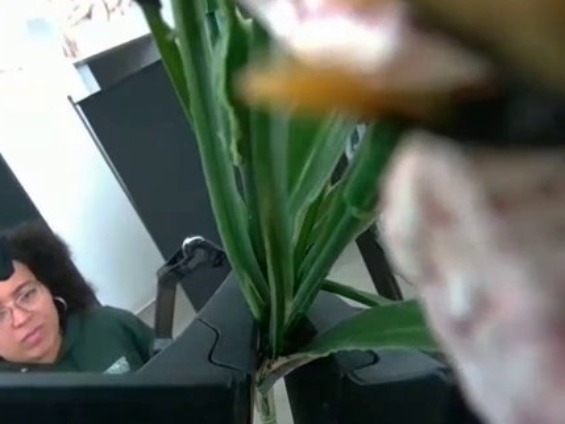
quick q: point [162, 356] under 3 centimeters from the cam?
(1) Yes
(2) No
2
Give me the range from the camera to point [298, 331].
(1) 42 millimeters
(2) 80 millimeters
2
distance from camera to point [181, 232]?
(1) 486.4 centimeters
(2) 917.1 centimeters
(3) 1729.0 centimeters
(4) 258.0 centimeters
4
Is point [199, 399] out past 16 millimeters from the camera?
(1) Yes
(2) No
1
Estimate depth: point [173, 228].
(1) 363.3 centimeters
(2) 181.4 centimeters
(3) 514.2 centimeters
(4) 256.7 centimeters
4
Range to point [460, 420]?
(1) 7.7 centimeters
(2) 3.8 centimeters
2
